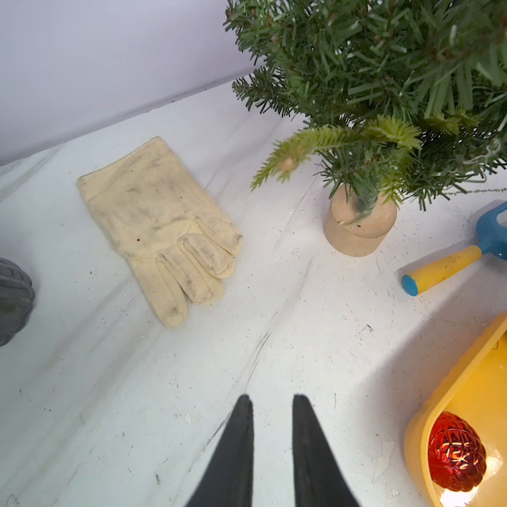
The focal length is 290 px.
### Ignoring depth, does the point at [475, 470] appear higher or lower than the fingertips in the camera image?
Lower

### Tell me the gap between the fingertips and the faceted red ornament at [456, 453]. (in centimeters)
24.0cm

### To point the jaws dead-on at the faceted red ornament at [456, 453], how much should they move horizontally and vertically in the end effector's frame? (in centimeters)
15.3cm to the right and 16.7cm down

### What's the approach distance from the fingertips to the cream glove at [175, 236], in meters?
0.269m

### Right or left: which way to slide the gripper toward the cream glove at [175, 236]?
Left

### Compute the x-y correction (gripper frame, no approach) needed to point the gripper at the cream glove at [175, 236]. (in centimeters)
13.0cm to the left and 6.2cm down

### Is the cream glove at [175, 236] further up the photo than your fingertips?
Yes

